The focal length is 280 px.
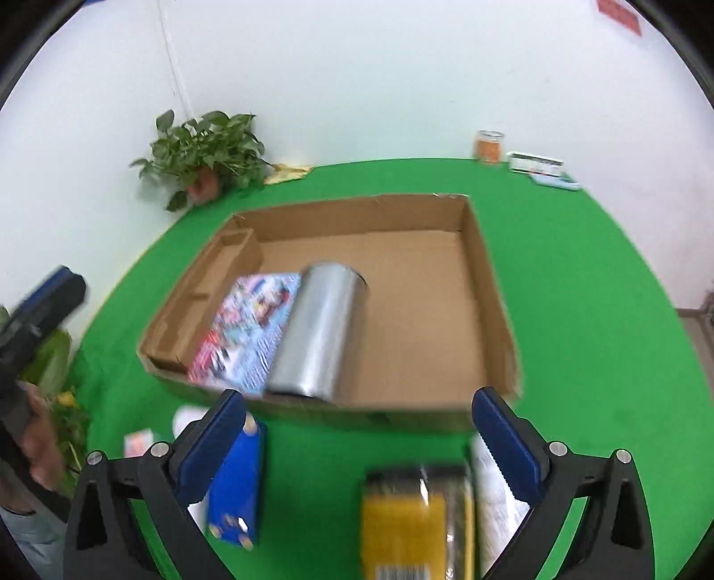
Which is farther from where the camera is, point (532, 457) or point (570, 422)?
point (570, 422)

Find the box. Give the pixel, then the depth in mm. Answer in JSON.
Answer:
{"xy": [487, 286], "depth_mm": 293}

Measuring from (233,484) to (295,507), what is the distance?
6.2 cm

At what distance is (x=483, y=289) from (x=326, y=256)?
10.06 inches

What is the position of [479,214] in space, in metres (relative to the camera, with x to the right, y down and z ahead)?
(0.246, -0.192, 0.496)

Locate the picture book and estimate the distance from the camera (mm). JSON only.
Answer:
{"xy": [248, 333], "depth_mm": 311}

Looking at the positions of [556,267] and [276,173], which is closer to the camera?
[556,267]

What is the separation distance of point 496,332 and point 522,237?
0.286 meters

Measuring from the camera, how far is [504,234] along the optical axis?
1.441ft

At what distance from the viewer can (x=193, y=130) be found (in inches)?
24.50

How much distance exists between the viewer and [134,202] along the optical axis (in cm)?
61.3

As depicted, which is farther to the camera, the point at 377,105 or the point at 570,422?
the point at 377,105

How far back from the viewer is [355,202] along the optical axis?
1.413 ft

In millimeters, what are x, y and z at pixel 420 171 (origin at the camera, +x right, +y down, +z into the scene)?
(175, -387, 689)

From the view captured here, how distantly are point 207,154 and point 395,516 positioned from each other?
2.976ft

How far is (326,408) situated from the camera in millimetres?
209

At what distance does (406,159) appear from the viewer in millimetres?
782

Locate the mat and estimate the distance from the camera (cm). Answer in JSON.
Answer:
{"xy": [580, 277], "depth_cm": 33.9}

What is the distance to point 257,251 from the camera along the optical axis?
0.448 meters

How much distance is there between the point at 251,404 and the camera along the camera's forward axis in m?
0.238
